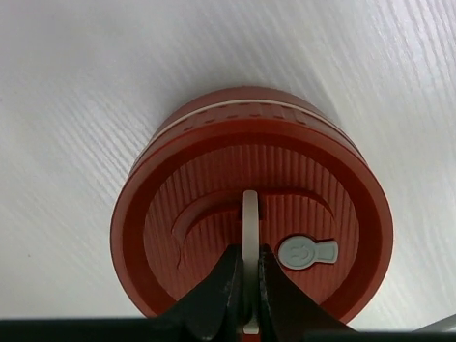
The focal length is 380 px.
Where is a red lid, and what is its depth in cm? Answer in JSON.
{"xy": [234, 141], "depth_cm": 13.2}
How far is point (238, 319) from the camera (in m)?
0.078
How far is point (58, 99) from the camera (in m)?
0.180
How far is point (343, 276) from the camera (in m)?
0.164
